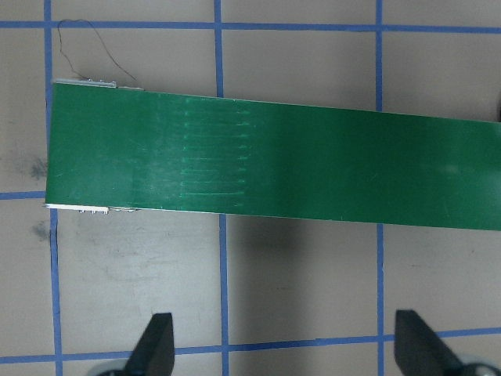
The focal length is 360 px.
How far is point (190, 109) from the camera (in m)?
0.465
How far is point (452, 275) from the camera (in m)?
0.572
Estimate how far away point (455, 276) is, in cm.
57.2
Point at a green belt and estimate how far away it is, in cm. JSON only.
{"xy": [138, 149], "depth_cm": 45.9}
